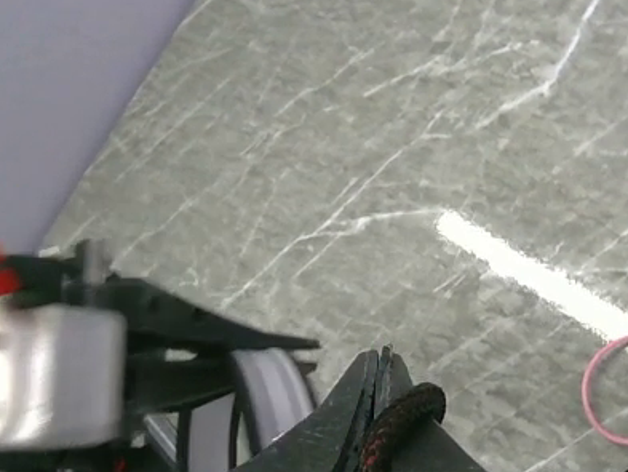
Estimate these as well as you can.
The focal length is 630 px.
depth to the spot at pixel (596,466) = 0.395 meters
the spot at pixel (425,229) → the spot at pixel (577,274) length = 0.135 meters
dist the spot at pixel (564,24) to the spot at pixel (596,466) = 0.356 meters
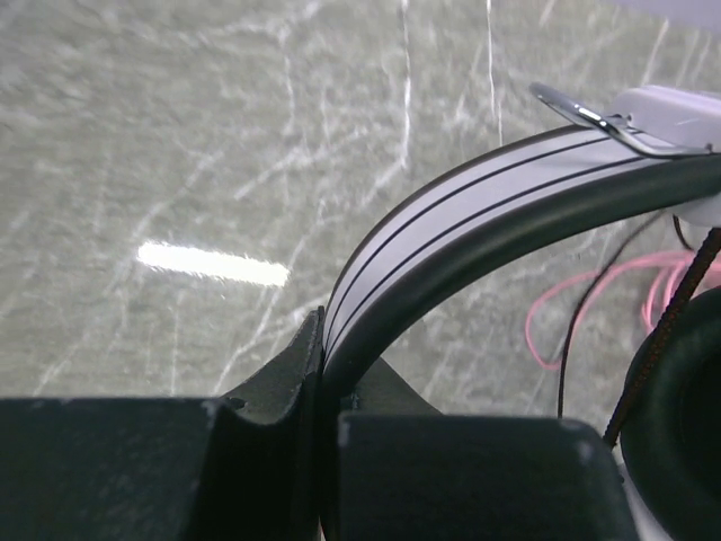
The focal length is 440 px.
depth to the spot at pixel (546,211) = 0.069 meters
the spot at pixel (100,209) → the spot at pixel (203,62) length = 0.178 meters
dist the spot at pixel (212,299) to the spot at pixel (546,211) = 0.391 meters
